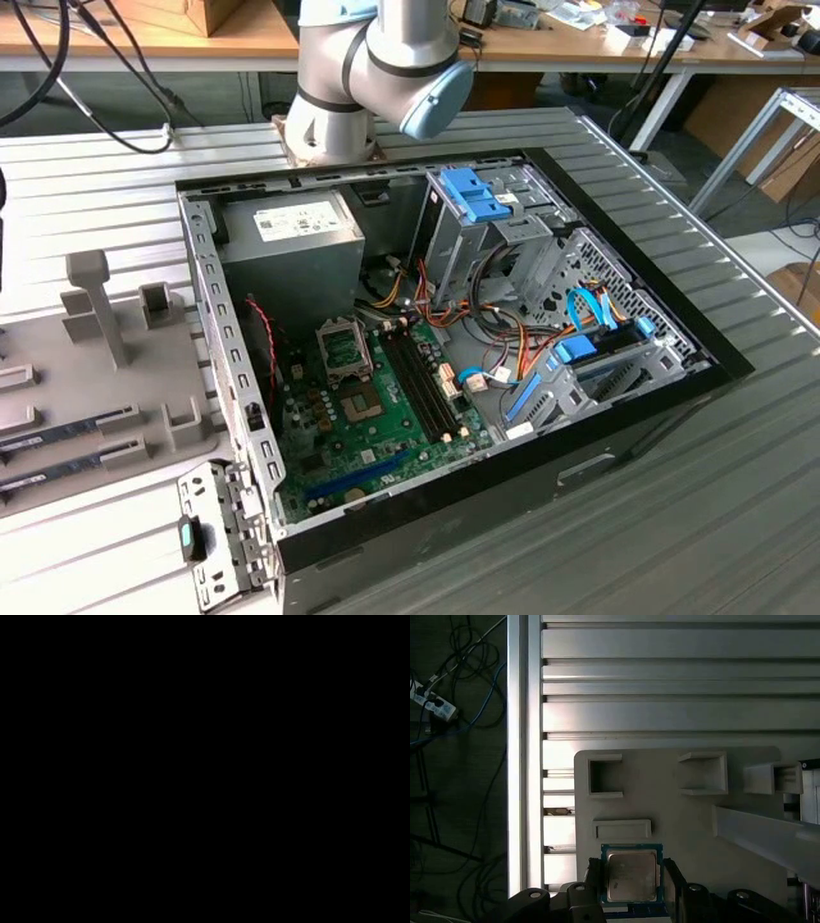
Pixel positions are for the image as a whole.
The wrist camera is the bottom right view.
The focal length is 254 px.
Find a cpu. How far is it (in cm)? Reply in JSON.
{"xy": [631, 875], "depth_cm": 15.2}
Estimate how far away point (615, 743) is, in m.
0.269
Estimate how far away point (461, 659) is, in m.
1.109
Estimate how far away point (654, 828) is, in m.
0.260
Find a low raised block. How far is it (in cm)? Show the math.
Pixel: (621, 828)
Endpoints: (592, 830), (650, 828)
Size in the image = sqrt((650 - 592)^2 + (830 - 828)^2) = 58 px
Actual size: about 5.6 cm
Distance = focal length * actual size / size in the image = 254 * 5.6 / 58 = 24.5 cm
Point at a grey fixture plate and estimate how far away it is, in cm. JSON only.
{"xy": [698, 827], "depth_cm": 26.1}
